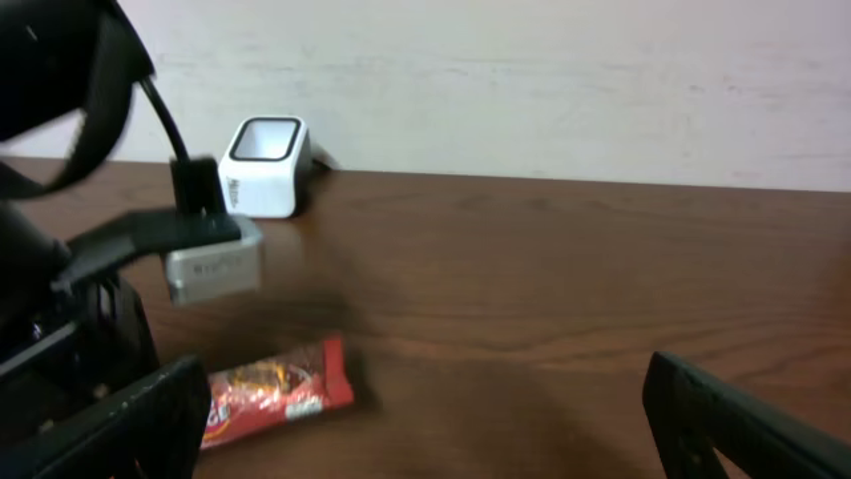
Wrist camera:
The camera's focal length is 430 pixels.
**Question:** Measure the gap from the fingertips to the red TOP snack pack. Answer in m. Leave out the unit.
**Answer:** 0.192

